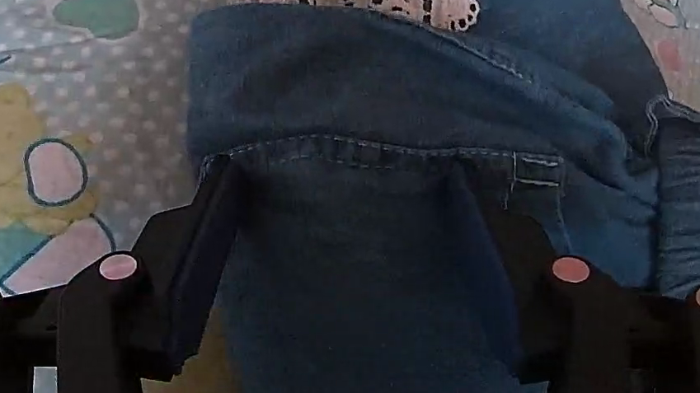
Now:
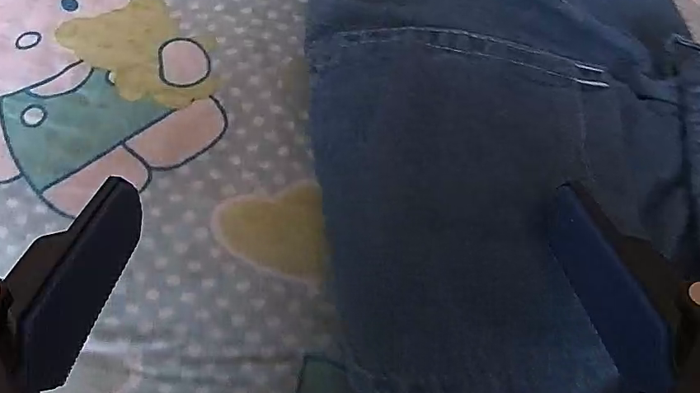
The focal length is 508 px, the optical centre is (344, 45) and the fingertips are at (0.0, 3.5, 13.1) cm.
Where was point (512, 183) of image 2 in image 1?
[456, 312]
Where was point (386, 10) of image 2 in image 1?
[276, 123]
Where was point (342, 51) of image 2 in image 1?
[233, 169]
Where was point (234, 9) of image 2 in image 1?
[109, 93]
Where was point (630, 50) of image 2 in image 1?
[600, 131]
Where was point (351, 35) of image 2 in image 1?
[240, 150]
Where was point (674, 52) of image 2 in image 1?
[656, 121]
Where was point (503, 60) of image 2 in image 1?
[425, 171]
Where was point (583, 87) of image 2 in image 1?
[533, 189]
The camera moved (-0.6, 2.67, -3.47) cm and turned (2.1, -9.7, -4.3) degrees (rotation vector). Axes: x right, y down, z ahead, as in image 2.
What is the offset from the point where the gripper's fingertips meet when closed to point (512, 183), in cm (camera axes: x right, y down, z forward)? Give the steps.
In image 1: (456, 312)
Lens distortion: too large to triangulate
Estimated depth ≈ 12.0 cm
Right of the camera ≈ 4.3 cm
Down from the camera ≈ 3.5 cm
Offset = (right, down, depth) - fingertips = (4.3, 3.5, 12.0) - (0.0, 3.5, 13.1) = (4.3, 0.0, -1.1) cm
If I closed now, would that point be between the fingertips? maybe
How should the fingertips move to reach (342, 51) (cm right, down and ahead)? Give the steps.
In image 1: (233, 169)
Lens distortion: small
Corrected for the turn = (233, 169) rotated by (-2.1, 9.7, 4.3) degrees = (311, 180)
Shift in y = 180 - 51 = 129 px
Pixels from centre = 180 - 45 = 135 px
Depth = (focal length * move down - pixels from centre * move ahead) / shift = (508 * 2.67 - 135 * (-3.47)) / 129 = (1356.36 - (-468.45)) / 129 = 1824.81 / 129 = 14.1 cm
Right of the camera = (x - centre x) * depth / focal length = (342 - 344) * 14.1 / 508 = -0.1 cm
Down from the camera = (y - centre y) * depth / focal length = (51 - 45) * 14.1 / 508 = 0.2 cm
Offset = (right, down, depth) - fingertips = (-0.1, 0.2, 14.1) - (0.0, 3.5, 13.1) = (-0.1, -3.3, 1.0) cm
If I closed now, would that point be between the fingertips? no
